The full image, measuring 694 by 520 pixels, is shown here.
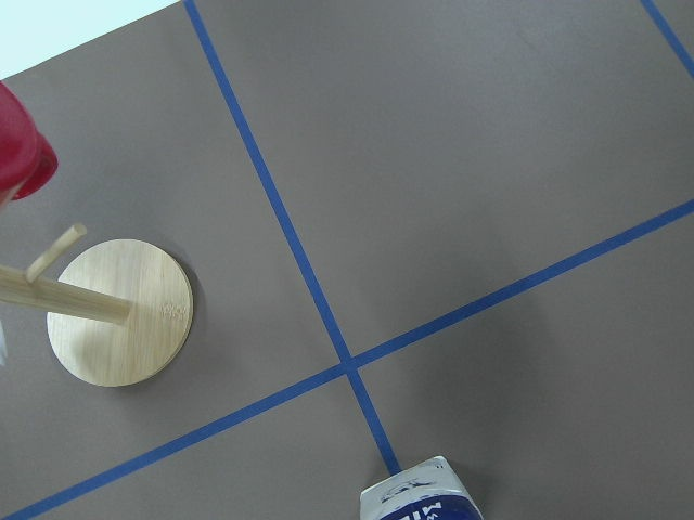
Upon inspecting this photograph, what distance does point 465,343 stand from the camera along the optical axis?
426 mm

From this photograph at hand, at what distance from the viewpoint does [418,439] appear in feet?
1.355

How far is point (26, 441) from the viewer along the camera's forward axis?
431mm

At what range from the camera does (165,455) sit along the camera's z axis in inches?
16.61

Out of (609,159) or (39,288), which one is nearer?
(39,288)

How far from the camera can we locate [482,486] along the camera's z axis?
0.403 metres

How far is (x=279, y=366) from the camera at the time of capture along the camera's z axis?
0.431 meters

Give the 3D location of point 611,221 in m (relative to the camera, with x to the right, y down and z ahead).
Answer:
(0.230, -0.036, 0.439)

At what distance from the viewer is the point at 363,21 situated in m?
0.492

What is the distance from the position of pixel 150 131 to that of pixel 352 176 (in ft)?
0.655

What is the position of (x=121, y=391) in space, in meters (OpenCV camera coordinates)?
(-0.194, 0.111, 0.434)

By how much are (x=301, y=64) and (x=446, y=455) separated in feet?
1.238

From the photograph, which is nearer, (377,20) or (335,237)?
(335,237)

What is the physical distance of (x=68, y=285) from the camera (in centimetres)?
35.5

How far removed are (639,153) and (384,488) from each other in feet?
1.184

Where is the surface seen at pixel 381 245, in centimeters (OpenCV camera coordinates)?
(3.0, -1.6, 44.7)

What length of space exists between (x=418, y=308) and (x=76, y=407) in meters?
0.307

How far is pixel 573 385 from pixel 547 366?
0.081 feet

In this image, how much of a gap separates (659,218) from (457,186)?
6.94 inches

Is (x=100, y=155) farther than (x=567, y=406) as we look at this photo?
Yes

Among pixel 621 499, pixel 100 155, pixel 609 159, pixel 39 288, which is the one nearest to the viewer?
pixel 39 288

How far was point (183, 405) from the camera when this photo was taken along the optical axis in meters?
0.429

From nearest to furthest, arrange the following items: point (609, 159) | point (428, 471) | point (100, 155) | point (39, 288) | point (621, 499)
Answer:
1. point (39, 288)
2. point (428, 471)
3. point (621, 499)
4. point (609, 159)
5. point (100, 155)
